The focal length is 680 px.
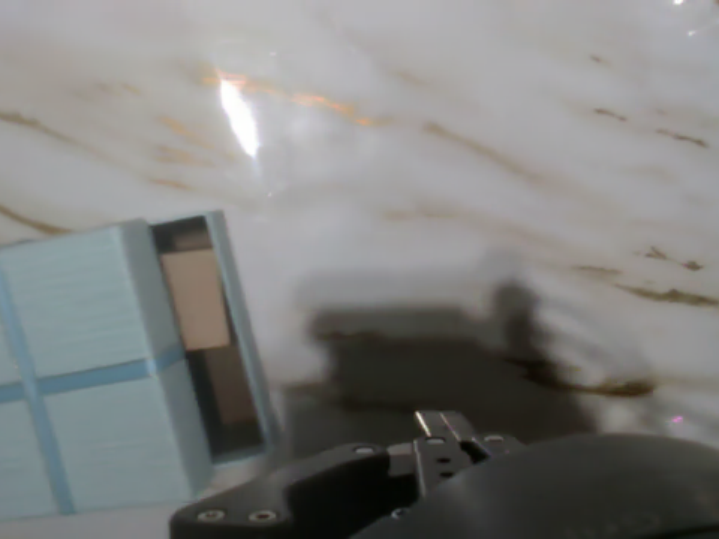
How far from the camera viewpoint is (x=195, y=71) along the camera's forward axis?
17.07 inches

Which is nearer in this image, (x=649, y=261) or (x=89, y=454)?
(x=89, y=454)

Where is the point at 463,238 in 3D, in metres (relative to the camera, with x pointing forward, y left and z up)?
(0.463, -0.070, 0.021)

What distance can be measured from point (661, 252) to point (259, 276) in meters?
0.276

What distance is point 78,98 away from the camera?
1.402 ft

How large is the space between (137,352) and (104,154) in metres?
0.154

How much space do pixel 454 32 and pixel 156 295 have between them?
257 millimetres

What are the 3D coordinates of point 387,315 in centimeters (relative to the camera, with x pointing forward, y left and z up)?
(46.2, -1.9, -3.1)

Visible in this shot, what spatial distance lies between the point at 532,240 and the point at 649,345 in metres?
0.112

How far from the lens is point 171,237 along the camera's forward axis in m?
0.397

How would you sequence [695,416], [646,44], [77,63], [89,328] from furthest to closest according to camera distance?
[695,416], [646,44], [77,63], [89,328]

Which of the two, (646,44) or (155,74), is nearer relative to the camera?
(155,74)

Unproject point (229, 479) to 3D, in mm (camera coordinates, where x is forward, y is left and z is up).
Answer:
(462, 89, -145)

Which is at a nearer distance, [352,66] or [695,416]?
[352,66]

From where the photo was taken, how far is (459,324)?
18.43 inches

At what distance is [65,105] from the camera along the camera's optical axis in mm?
427

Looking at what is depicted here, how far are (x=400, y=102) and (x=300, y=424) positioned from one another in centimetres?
22.7

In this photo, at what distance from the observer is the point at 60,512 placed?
368 millimetres

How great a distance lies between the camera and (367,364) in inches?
18.28

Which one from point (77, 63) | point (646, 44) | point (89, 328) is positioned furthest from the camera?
point (646, 44)

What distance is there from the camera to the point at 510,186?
18.22 inches

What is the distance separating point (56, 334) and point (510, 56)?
329 millimetres

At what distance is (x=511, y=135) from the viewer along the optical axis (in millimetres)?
460
